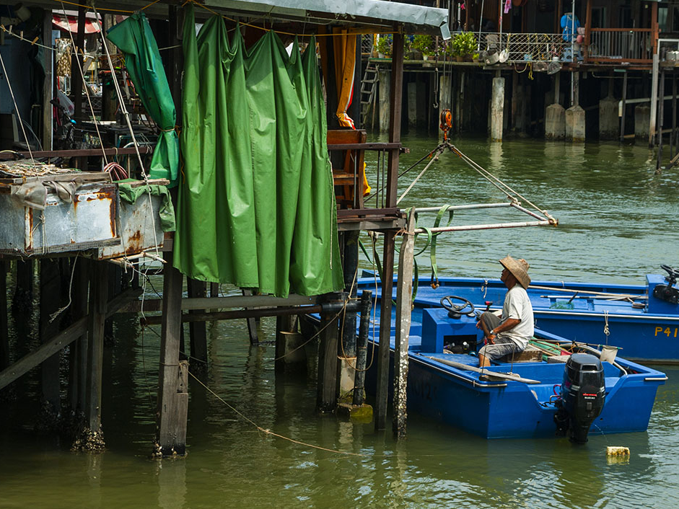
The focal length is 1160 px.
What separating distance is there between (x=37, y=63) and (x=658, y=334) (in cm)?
940

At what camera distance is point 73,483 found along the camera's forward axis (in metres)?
11.3

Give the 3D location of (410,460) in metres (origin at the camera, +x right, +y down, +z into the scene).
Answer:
(0.76, 2.21, 12.49)

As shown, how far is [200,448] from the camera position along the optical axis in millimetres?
12416

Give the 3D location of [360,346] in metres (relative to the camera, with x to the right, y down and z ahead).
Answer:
(0.24, 1.04, 13.14)

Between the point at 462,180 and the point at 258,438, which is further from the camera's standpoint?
the point at 462,180

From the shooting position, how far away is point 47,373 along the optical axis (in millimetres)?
12228

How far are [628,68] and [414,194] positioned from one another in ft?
41.7

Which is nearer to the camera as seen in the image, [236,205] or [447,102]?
[236,205]

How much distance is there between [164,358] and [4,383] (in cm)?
150

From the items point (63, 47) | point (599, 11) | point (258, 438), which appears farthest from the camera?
point (599, 11)

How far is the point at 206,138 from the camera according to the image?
435 inches

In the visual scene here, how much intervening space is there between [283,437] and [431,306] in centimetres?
452

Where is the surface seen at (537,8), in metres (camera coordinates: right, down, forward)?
(7.93, -9.85, 46.35)

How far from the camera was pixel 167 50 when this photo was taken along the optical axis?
1114 cm

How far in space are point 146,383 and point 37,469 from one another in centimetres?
325

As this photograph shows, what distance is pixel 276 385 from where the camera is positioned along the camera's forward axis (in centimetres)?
1508

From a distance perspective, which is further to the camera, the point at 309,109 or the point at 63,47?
the point at 63,47

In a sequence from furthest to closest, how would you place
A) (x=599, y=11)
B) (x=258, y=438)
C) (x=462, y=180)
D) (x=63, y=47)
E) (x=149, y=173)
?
(x=599, y=11)
(x=462, y=180)
(x=63, y=47)
(x=258, y=438)
(x=149, y=173)

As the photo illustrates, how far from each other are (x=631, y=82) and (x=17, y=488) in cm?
3857

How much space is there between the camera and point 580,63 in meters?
41.4

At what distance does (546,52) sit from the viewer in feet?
139

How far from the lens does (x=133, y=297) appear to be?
38.5 feet
